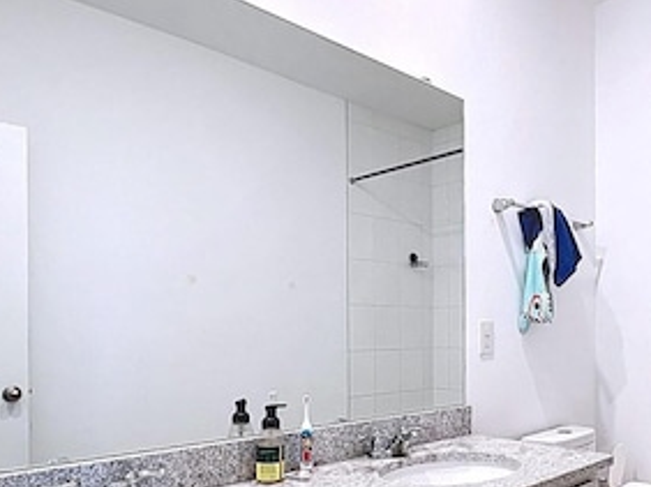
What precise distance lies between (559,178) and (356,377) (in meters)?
1.31

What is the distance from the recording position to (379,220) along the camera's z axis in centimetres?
189

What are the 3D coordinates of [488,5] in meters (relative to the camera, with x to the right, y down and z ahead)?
(0.60, -0.84, 2.26)

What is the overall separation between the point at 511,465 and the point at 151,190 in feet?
3.72

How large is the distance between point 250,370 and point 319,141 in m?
0.65

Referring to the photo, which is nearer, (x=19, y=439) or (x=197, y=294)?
(x=19, y=439)

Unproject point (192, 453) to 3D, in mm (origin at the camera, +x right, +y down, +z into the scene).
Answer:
(-276, 467, 1398)

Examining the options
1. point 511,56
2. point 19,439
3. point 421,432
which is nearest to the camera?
point 19,439

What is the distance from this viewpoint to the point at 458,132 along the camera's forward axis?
2.08 meters

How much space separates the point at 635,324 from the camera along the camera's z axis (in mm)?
2420

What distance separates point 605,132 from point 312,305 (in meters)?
1.75

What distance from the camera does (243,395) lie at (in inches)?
60.1

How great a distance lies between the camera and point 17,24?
1388 millimetres

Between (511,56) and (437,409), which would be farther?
(511,56)

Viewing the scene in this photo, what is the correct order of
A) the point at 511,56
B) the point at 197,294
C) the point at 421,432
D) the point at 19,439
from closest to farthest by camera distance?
1. the point at 19,439
2. the point at 197,294
3. the point at 421,432
4. the point at 511,56

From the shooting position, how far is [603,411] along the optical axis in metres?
2.48

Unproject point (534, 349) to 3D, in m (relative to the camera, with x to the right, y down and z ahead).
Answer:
(0.81, 0.41, 2.23)

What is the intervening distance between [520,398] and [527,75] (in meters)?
1.25

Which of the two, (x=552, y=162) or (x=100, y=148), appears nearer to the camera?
(x=100, y=148)

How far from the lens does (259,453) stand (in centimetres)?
144

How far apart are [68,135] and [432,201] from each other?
1025 millimetres

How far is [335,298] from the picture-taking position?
1.76 meters

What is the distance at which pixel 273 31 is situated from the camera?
169cm
